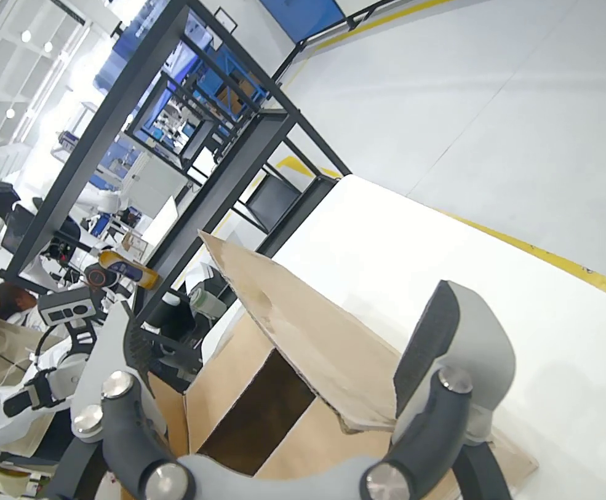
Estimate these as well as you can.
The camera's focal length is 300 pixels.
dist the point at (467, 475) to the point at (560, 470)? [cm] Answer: 26.5
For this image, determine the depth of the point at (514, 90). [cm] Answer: 132.0
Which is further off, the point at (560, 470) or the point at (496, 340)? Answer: point at (560, 470)
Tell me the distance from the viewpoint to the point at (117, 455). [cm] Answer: 5.9
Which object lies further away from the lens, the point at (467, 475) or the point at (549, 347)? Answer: point at (549, 347)
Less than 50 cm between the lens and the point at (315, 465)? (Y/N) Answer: Y
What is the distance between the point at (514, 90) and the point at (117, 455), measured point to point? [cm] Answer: 175.1
